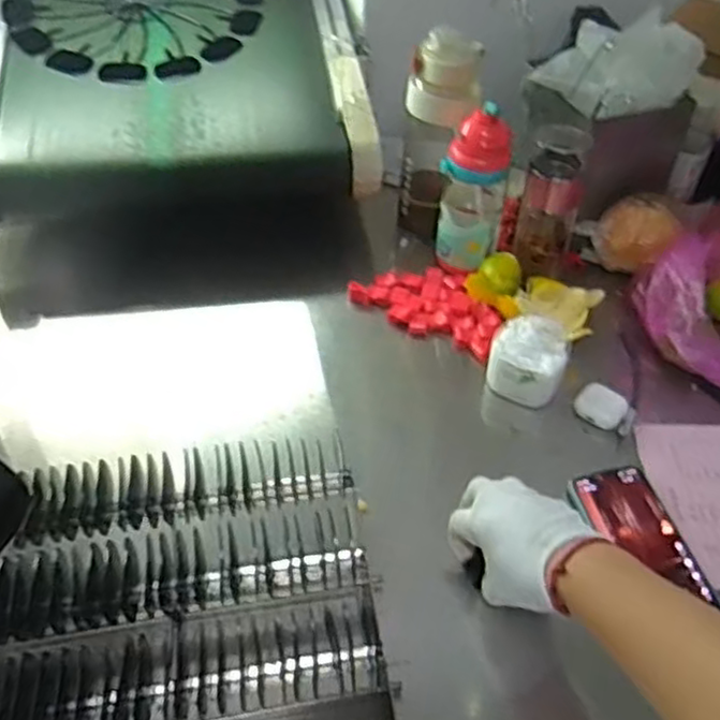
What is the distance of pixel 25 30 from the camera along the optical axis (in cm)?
94.5

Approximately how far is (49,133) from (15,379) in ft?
1.002

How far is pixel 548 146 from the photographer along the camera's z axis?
0.793 meters

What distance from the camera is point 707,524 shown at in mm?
673

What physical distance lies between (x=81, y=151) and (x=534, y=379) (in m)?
0.571

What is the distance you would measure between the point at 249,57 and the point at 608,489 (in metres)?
0.695

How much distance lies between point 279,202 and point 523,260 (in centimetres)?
36.1

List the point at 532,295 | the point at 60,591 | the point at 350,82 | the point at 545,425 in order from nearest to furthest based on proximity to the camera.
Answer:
the point at 60,591 → the point at 545,425 → the point at 532,295 → the point at 350,82

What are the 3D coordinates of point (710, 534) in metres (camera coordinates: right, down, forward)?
(0.317, 0.158, 0.666)

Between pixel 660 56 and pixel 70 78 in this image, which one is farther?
pixel 70 78

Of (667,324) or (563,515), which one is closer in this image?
(563,515)

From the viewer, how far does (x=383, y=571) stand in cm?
151.1

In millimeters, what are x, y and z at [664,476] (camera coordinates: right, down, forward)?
(292, 112, 706)

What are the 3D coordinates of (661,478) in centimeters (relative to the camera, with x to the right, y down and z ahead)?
(29.0, 11.3, 70.7)

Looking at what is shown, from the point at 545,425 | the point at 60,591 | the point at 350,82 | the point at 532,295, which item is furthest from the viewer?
the point at 350,82

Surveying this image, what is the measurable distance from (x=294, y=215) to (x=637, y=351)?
495 millimetres

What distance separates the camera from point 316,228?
1041 mm

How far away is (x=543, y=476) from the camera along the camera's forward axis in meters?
0.759

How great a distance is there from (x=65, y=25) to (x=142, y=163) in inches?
10.37

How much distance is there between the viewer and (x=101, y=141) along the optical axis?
867 mm

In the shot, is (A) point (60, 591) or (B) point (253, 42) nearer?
(A) point (60, 591)

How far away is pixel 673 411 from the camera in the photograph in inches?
32.01

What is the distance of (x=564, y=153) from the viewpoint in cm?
78.5
